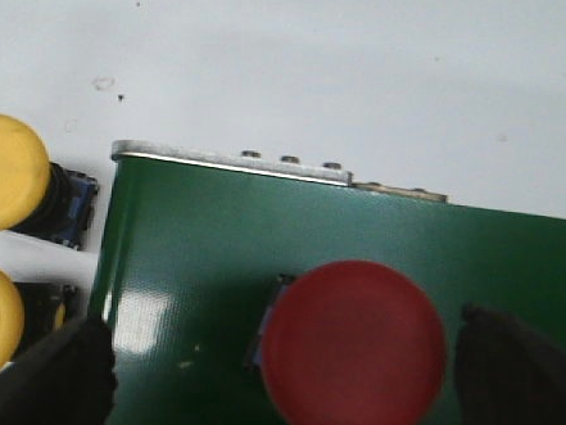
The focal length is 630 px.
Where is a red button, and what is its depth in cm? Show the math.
Pixel: (354, 335)
Endpoints: (262, 355), (444, 355)
Span in the image = 444 − 262 = 182 px
Physical span ≈ 3.7 cm
Distance from the camera = focal length × physical span / span in the image = 630 × 3.7 / 182 = 12.8 cm
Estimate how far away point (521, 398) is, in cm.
9.8
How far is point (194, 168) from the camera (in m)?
0.205
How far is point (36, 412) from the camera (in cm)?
9.0
